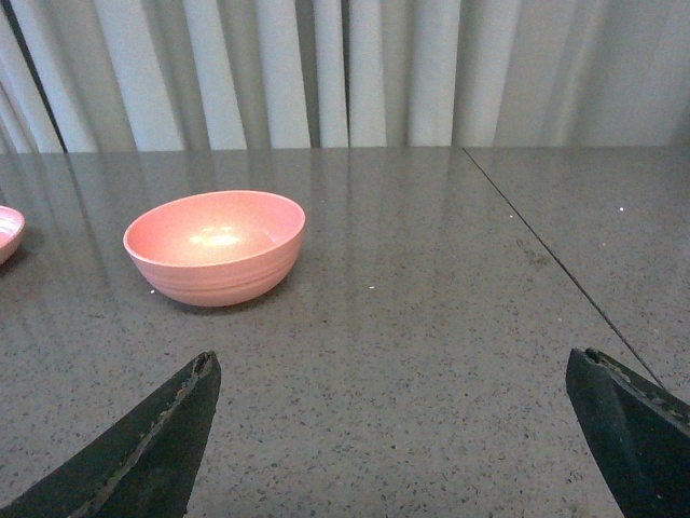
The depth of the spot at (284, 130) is 69 centimetres.
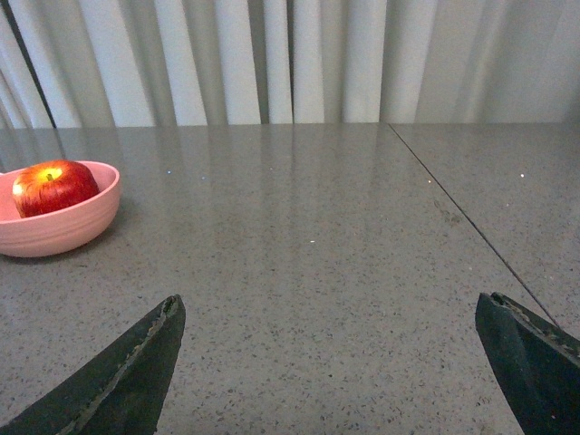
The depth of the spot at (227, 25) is 61 centimetres.
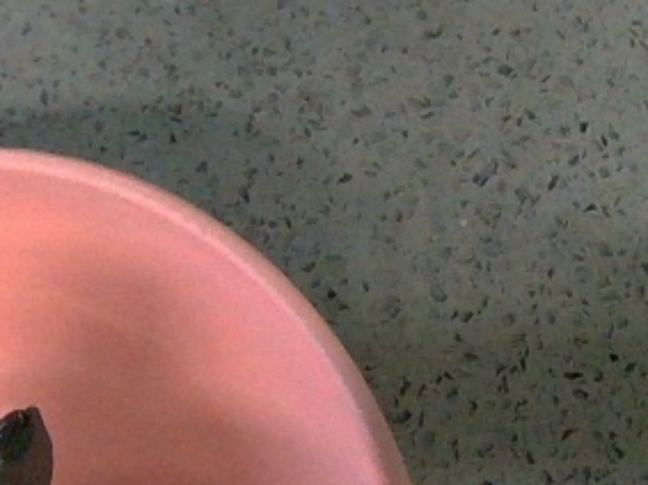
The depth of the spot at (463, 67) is 18 centimetres.
